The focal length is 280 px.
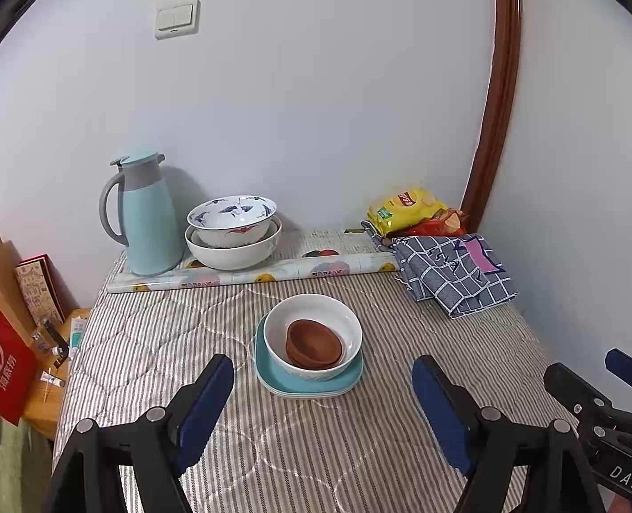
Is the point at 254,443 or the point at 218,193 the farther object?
the point at 218,193

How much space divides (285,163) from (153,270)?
36.3 centimetres

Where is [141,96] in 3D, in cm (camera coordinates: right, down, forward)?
(-36.2, -34.7, 41.6)

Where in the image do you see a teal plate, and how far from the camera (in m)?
(310, 384), 0.325 m

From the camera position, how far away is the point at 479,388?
0.34 meters

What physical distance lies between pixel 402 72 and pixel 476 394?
67.4 centimetres

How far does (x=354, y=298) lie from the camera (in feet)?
1.61

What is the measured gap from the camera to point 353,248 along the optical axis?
2.057 feet

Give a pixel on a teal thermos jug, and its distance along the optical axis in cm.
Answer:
[147,212], 43.5 cm

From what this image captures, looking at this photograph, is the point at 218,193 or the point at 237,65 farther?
the point at 218,193

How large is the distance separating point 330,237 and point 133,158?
1.539 ft

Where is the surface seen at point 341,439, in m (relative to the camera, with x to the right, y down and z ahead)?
(0.030, 0.219, 0.277)

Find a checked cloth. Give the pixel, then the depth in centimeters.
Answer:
[455,275], 51.4 centimeters

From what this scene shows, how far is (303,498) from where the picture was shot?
211 millimetres

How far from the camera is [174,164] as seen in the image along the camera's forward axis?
0.52 meters

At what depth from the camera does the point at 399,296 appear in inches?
19.91

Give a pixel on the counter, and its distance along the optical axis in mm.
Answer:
[158,346], 363 mm

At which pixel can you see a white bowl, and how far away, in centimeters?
(284,318), 35.4 centimeters

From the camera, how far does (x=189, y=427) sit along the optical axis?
2.60 inches

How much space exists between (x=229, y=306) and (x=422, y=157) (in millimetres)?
590

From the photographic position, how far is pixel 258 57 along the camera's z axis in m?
0.45

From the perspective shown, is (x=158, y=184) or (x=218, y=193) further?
(x=218, y=193)
